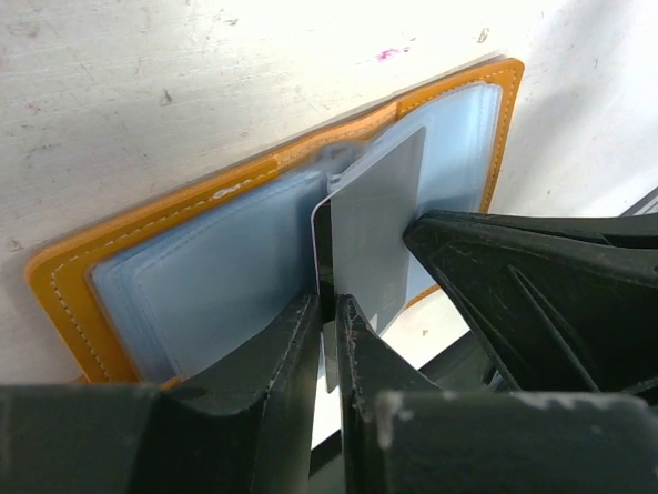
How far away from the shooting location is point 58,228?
0.314 ft

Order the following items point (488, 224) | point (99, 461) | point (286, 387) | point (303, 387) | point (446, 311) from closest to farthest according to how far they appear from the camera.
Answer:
point (99, 461), point (286, 387), point (303, 387), point (488, 224), point (446, 311)

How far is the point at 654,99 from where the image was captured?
1.005 ft

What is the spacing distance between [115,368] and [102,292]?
0.084 feet

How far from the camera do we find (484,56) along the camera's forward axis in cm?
15.8

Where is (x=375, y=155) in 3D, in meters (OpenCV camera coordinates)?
(0.014, -0.026, 0.140)

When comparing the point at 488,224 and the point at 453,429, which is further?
the point at 488,224

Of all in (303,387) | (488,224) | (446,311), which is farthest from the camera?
(446,311)

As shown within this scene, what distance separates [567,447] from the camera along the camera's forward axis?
0.098 ft

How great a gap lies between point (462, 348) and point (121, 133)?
0.912ft

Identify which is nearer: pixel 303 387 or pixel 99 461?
pixel 99 461

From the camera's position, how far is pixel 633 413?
3.2cm

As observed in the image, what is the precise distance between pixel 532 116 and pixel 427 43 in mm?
90

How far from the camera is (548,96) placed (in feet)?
0.672

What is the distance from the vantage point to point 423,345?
0.268 metres

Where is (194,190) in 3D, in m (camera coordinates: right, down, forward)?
(-0.031, -0.013, 0.111)

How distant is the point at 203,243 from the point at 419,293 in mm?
123

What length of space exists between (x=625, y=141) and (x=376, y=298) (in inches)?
9.59

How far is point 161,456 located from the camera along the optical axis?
0.035 metres

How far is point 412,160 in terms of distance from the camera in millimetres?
156

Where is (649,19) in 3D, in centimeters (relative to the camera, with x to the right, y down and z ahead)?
(16.0, -11.4, 23.2)

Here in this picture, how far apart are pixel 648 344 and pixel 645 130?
25.7 centimetres

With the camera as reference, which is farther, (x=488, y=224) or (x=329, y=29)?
(x=488, y=224)
